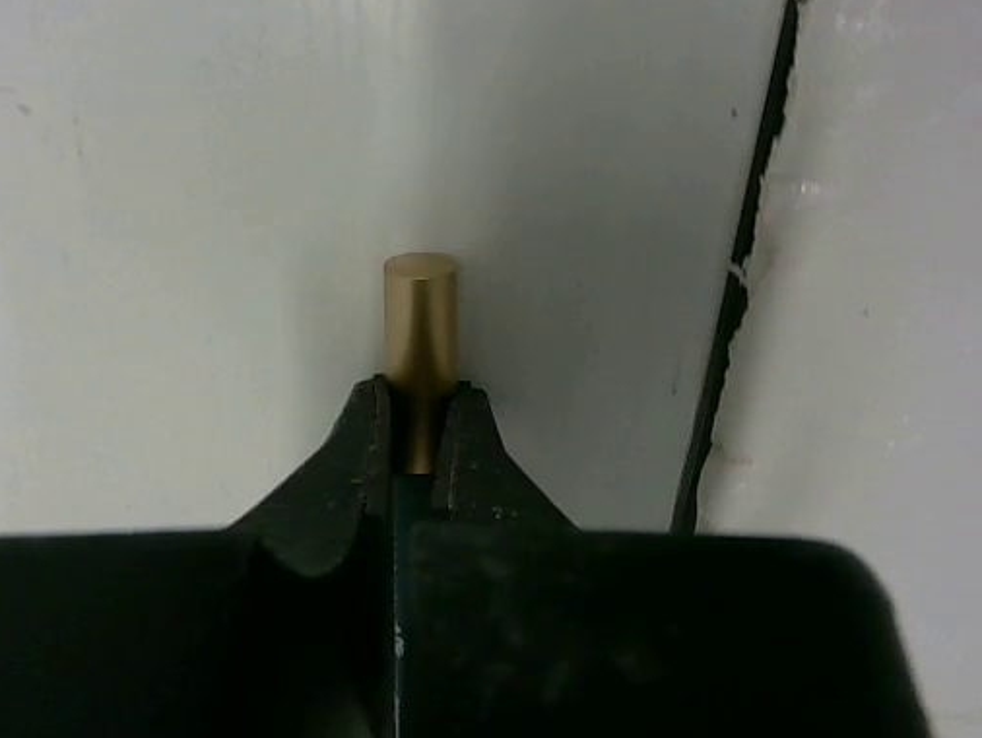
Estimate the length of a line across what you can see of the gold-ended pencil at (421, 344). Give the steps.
Actual size ≈ 4.0 cm
Opposite edges: (421, 253), (421, 472)
Apparent size = 472 - 253 = 219 px
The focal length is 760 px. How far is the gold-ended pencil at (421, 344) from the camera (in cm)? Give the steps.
Distance = focal length × actual size / apparent size = 760 × 4.0 / 219 = 13.9 cm
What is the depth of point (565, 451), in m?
0.154
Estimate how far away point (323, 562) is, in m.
0.065
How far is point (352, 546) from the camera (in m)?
0.072
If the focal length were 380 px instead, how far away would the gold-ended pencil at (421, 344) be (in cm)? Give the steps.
Distance = focal length × actual size / apparent size = 380 × 4.0 / 219 = 6.9 cm
